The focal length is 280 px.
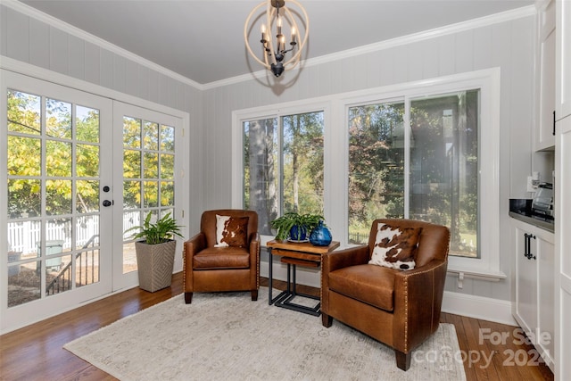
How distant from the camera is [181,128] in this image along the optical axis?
3686 mm

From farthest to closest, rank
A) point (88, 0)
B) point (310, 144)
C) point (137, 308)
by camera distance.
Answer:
1. point (310, 144)
2. point (137, 308)
3. point (88, 0)

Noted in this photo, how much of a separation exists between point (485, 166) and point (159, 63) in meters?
3.57

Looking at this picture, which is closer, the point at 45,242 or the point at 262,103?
the point at 45,242

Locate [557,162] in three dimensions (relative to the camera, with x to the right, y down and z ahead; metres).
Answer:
(1.30, -0.13, 1.32)

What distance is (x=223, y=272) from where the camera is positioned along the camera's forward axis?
265 cm

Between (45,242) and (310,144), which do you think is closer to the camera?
(45,242)

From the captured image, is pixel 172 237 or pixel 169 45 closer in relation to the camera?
pixel 169 45

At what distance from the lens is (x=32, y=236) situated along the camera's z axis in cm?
232

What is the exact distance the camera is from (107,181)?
2869 mm

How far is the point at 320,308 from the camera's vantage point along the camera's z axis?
233 centimetres

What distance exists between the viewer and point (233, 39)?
2738mm

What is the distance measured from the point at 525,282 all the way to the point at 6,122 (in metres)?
4.09

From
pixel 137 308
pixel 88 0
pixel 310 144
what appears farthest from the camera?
pixel 310 144

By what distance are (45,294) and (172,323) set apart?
1.18 meters

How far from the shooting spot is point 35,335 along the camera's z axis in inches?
82.5

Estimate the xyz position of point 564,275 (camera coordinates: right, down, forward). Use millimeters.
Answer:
(1271, 386, 1261)

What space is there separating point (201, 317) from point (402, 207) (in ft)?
7.00

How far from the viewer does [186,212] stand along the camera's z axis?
12.3 ft

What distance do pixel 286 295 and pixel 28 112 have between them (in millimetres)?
2814

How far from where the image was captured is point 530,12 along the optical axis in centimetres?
223

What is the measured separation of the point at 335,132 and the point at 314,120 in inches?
13.4

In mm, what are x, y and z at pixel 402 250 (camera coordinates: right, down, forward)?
(928, 473, 2188)
